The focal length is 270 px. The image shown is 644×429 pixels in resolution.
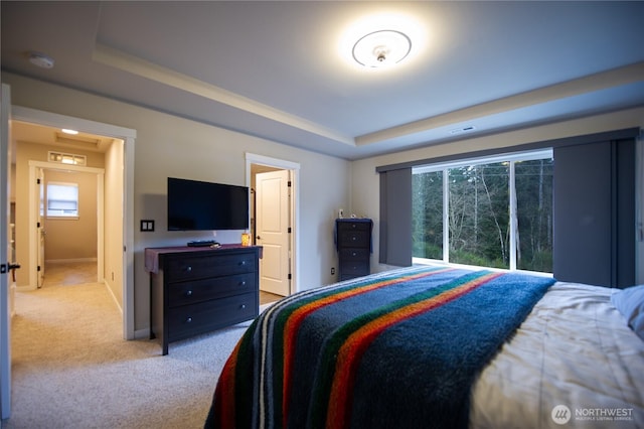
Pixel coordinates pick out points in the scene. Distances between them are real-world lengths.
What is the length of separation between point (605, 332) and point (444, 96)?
2.39m

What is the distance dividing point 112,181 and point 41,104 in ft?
6.75

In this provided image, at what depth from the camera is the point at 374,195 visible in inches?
184

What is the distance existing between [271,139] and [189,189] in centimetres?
143

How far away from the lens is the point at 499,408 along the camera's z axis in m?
0.68

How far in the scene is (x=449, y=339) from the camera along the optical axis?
0.92 m

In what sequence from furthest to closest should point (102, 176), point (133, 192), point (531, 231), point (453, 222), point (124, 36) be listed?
point (102, 176) → point (453, 222) → point (531, 231) → point (133, 192) → point (124, 36)

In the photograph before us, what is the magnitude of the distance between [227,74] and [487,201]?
352 centimetres

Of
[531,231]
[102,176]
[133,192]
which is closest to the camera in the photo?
[133,192]

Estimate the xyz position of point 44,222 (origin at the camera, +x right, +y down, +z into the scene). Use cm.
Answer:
(-682, 19, 661)

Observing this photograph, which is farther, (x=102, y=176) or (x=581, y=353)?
(x=102, y=176)

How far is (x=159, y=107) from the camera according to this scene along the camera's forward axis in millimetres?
2773

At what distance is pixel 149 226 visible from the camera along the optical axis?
2.76 metres

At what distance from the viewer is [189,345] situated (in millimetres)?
2576

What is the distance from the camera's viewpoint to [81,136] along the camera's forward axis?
4316 mm

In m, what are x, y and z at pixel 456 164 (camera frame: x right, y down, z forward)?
(1.96, -0.73, 3.93)

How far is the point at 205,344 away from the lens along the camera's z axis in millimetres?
2602

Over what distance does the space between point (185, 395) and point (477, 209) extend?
12.8 feet

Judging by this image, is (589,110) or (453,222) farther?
(453,222)

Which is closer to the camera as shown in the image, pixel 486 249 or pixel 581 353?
pixel 581 353

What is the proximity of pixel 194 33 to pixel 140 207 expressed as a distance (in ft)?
5.72

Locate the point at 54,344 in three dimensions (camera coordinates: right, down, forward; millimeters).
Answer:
(-2519, 1229, 2533)

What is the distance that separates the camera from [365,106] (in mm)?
3010
